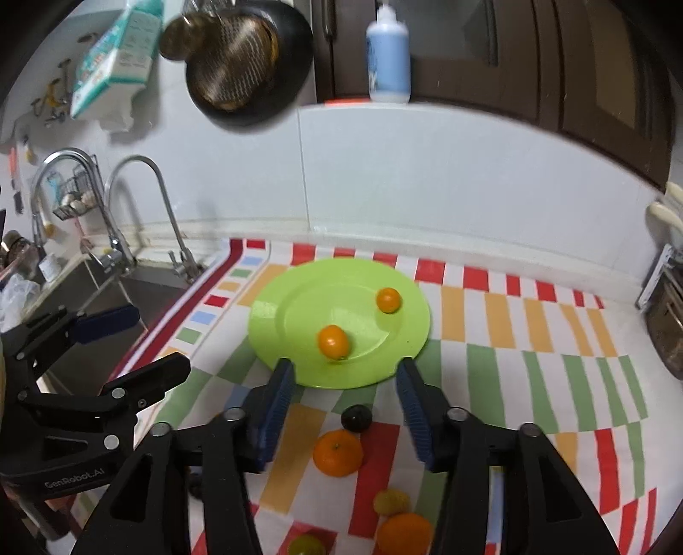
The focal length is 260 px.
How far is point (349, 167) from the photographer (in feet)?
1.15

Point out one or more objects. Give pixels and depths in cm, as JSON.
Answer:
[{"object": "round green plastic plate", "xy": [278, 316], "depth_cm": 32.0}, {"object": "checked tablecloth", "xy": [529, 337], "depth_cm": 28.2}]

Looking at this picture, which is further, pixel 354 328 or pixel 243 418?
pixel 354 328

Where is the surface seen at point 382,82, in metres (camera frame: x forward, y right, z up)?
(0.263, 0.049, 0.281)

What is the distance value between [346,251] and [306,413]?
26.2 cm

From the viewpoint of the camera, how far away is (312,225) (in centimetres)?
42.6

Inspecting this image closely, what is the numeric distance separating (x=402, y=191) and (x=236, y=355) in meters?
0.31

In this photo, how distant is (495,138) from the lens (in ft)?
0.86

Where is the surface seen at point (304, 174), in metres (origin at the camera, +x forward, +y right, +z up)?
(0.371, -0.063, 0.183)

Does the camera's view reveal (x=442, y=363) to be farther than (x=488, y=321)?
No

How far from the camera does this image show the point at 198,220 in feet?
1.56

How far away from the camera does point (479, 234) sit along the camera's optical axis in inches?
14.21

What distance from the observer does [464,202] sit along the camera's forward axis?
337 millimetres

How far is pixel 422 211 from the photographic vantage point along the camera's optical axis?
364mm

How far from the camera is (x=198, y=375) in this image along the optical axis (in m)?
0.26

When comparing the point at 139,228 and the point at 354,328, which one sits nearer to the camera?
the point at 354,328

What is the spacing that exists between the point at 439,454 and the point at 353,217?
14.84 inches

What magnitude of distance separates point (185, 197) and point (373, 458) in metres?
0.56
